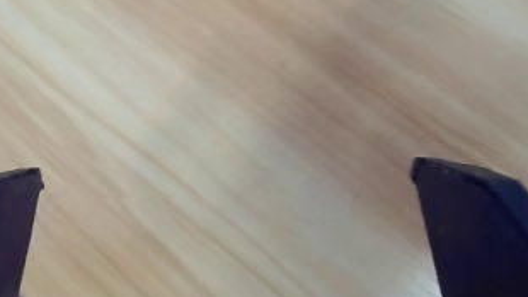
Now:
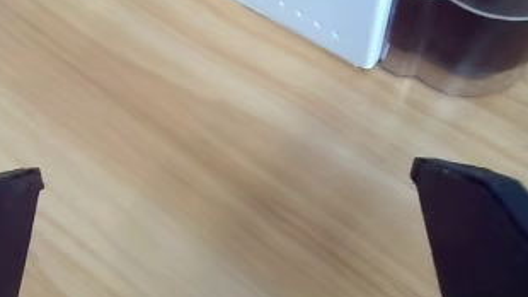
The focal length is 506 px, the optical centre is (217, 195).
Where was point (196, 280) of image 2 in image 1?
[324, 225]
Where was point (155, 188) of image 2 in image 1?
[266, 101]
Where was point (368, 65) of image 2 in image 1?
out of view
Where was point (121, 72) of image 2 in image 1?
out of view
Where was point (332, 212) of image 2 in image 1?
out of view
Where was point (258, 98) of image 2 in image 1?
out of view
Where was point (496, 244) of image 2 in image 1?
on the gripper
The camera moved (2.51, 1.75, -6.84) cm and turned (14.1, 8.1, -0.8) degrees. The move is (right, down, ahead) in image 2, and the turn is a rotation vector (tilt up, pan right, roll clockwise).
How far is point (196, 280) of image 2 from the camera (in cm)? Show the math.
Match in image 1: (324, 225)
Lens distortion: small
Without the rotation = (324, 225) rotated by (-14.1, -8.1, 0.8) degrees = (252, 354)
Shift in y = 354 - 280 = 74 px
Pixels from centre = 354 - 195 = 159 px
Depth = (focal length * move down - pixels from centre * move ahead) / shift = (506 * 1.75 - 159 * (-6.84)) / 74 = (885.5 - (-1087.56)) / 74 = 1973.06 / 74 = 26.7 cm
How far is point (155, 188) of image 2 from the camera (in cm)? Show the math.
Match in image 1: (266, 101)
Lens distortion: small
Without the rotation = (266, 101) rotated by (-14.1, -8.1, 0.8) degrees = (194, 227)
Shift in x = 194 - 155 = 39 px
Pixels from centre = 194 - 217 = -23 px
Depth = (focal length * move right - pixels from centre * move ahead) / shift = (506 * 2.51 - (-23) * (-6.84)) / 39 = (1270.06 - 157.32) / 39 = 1112.74 / 39 = 28.5 cm
